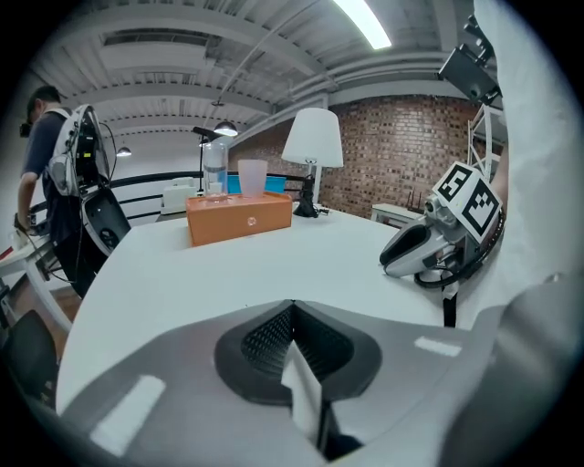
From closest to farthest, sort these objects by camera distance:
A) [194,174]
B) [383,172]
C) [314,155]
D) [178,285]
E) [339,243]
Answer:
[178,285] < [339,243] < [314,155] < [194,174] < [383,172]

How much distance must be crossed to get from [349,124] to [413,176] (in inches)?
50.80

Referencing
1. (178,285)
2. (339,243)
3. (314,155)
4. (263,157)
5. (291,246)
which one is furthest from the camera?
(263,157)

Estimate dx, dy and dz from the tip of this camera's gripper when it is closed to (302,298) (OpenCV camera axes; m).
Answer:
(0.004, 0.021, 0.038)

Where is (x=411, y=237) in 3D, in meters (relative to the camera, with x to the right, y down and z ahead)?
(0.212, 0.008, 0.200)

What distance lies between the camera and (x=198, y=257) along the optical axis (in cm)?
19.9

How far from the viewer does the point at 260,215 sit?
30.4cm

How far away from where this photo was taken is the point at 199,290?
13.8cm

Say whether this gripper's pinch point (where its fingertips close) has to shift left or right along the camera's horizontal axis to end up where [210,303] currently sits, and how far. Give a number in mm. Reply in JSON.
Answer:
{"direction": "left", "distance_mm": 94}

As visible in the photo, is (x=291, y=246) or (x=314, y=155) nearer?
(x=291, y=246)

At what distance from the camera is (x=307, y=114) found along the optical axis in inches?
13.70

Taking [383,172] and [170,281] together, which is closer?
[170,281]

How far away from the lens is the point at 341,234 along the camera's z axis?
356 millimetres

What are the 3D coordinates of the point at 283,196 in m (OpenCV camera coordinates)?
(-0.023, -0.101, 0.372)

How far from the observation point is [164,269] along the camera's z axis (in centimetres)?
15.6

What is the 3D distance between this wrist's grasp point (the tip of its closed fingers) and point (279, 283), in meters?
0.07

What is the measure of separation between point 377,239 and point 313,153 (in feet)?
0.99

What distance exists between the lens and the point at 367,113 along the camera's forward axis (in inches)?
60.25

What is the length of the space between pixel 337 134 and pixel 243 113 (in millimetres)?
4682

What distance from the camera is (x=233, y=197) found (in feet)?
1.14

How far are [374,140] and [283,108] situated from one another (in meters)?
2.56

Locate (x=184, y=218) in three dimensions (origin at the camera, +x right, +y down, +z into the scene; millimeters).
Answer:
(-353, -49, 388)

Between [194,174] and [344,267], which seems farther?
[194,174]

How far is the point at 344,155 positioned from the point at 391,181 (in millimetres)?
860

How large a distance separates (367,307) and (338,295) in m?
0.04

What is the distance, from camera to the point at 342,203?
87.68 inches

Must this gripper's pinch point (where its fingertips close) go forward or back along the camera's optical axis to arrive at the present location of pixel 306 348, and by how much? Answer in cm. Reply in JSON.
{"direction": "back", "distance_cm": 2.3}
